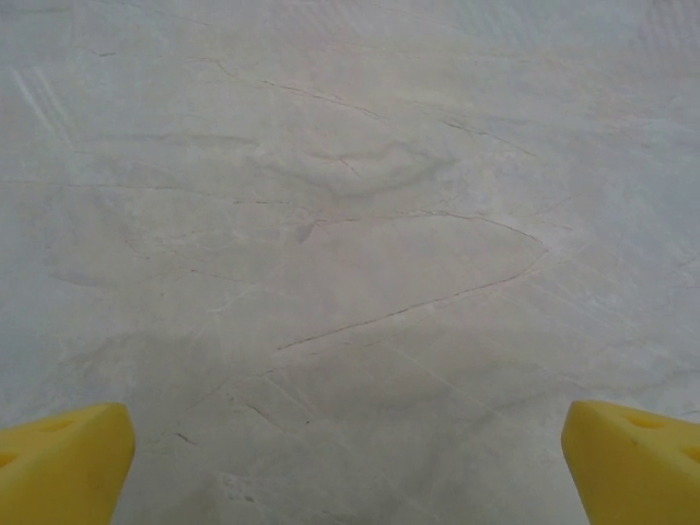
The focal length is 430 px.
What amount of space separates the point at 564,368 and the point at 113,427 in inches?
5.49

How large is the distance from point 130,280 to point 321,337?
76 mm

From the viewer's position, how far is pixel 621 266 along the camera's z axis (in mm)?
176

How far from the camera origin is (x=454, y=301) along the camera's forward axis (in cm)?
16.3

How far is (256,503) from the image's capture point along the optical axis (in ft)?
0.400

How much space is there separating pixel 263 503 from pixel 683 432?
0.338ft

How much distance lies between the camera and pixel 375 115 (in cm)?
22.6

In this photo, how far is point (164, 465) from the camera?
127mm

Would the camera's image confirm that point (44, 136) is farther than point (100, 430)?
Yes

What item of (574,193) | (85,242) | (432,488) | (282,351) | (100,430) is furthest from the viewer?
(574,193)

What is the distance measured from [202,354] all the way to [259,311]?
0.025 metres

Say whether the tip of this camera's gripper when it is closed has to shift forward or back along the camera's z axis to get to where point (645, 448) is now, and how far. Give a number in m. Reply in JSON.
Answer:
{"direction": "back", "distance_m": 0.023}

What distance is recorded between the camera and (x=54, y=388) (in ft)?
0.453

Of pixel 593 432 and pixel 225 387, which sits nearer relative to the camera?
pixel 593 432

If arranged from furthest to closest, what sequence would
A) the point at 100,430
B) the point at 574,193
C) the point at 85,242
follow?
the point at 574,193
the point at 85,242
the point at 100,430

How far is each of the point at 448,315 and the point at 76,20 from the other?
293mm

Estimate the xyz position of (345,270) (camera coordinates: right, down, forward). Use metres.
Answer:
(0.000, 0.003, 0.169)

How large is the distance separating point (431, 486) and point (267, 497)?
0.048m

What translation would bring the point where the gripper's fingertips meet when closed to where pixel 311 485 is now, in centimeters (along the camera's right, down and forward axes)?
(-1.0, 3.0, 3.3)

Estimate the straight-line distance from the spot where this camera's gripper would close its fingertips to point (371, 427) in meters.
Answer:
0.047

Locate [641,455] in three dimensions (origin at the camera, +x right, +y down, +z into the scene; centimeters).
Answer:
(5.0, 3.2, 7.1)

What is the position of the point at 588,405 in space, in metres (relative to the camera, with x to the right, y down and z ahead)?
(0.050, 0.029, 0.086)

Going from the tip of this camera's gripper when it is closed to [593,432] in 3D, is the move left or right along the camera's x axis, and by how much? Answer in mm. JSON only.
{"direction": "right", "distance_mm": 48}

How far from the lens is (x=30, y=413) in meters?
0.133

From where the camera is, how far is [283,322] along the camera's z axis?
155mm

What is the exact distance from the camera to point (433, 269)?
0.561 feet
